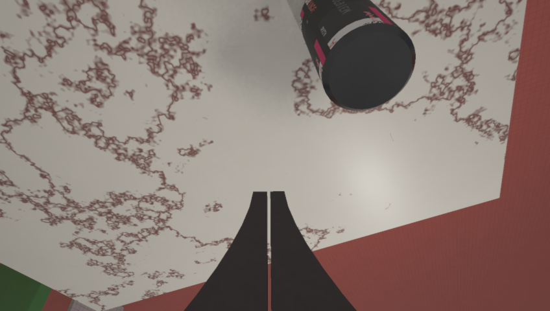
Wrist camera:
Prompt: Tell me which of the can at pixel <357, 52> and pixel <85, 162> sits nearer to the lens.
Response: the can at pixel <357, 52>

Prompt: How far does the camera sit from pixel <414, 18>?
Response: 31.6 cm

Prompt: Give me the range from the camera to pixel <35, 11>.
Response: 28.5 cm

Prompt: Which object, pixel <301, 111> or pixel <313, 34>, has more distance to the camera?
Response: pixel <301, 111>

